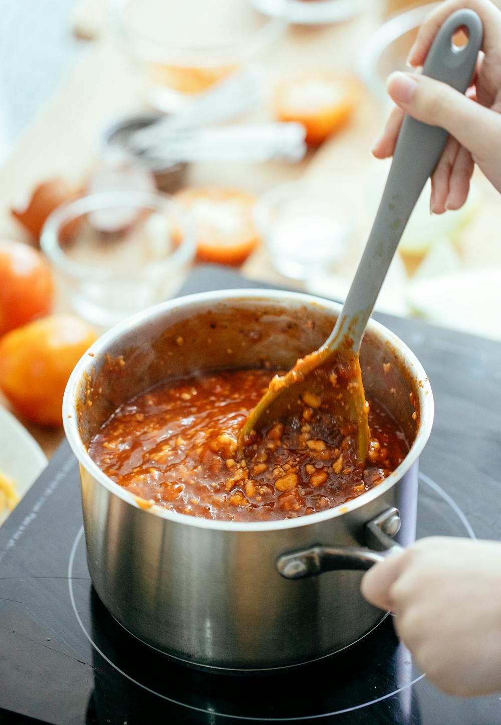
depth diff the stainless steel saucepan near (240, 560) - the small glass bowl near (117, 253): -45 centimeters
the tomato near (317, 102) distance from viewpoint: 107 centimeters
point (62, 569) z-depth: 61 centimeters
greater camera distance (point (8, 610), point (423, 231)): point (423, 231)
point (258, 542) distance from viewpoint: 51 centimeters
